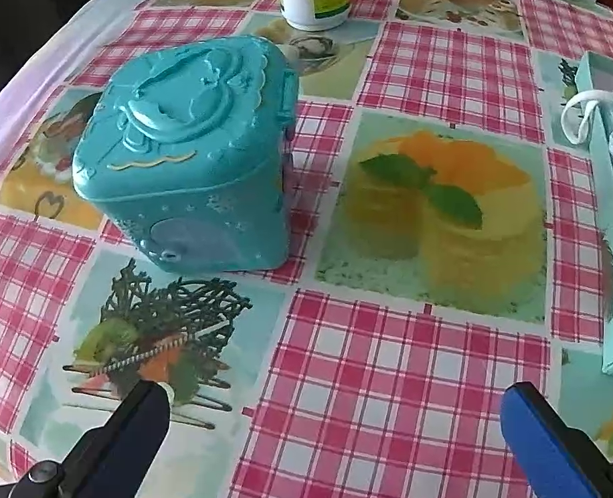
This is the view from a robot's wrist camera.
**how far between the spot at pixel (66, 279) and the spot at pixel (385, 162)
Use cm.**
Approx. 19.2 cm.

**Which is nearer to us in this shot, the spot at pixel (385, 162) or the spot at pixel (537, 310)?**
The spot at pixel (537, 310).

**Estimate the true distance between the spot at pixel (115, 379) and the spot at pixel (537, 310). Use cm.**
Approx. 20.3 cm.

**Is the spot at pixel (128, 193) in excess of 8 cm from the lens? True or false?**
True.

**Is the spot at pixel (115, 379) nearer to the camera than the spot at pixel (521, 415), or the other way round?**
The spot at pixel (521, 415).

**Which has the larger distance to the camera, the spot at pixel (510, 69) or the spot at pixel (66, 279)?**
The spot at pixel (510, 69).

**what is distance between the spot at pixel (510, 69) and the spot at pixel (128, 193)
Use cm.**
Approx. 27.6 cm.

